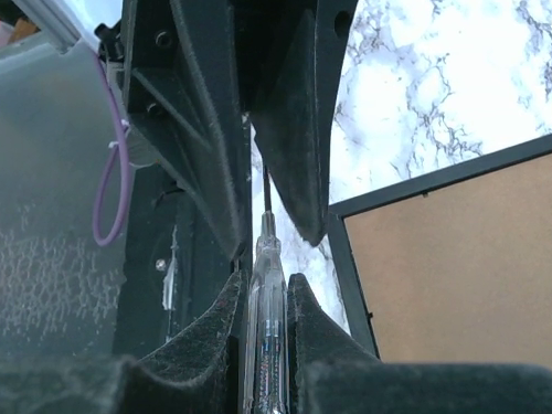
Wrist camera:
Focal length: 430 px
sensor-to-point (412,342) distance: 31.1 centimetres
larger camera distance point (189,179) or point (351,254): Point (351,254)
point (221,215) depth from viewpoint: 14.9 centimetres
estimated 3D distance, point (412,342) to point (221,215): 22.3 centimetres
